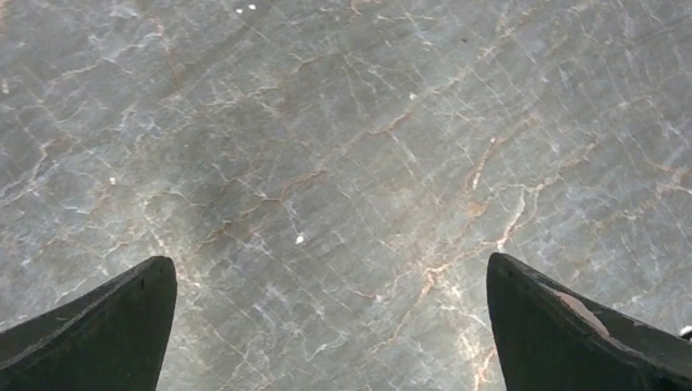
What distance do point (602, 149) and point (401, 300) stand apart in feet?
0.520

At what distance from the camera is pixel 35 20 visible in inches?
10.90

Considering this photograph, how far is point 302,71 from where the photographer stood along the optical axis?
0.997ft

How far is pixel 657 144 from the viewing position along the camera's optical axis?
0.348m

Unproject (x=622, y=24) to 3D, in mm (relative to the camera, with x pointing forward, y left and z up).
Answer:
(340, -173, 107)

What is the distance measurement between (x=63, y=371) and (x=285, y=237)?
22.1cm

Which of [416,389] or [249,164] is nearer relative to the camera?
[249,164]

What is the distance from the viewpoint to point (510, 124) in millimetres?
329

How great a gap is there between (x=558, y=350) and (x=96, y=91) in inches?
10.44

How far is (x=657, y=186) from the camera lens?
0.349 metres

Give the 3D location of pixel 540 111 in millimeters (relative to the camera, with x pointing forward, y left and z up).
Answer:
(332, -118, 51)

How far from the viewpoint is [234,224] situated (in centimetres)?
30.1

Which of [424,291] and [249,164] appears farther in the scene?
[424,291]

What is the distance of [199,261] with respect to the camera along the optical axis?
0.298 m

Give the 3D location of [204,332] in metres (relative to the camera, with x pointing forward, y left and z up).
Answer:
(0.300, 0.080, -0.077)

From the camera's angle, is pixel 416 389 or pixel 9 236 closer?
pixel 9 236

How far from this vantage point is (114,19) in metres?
0.284

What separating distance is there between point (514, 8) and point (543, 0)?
20 millimetres

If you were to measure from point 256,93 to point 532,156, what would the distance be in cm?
17.0

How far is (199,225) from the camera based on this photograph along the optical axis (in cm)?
29.7

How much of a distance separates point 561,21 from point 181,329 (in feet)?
0.948
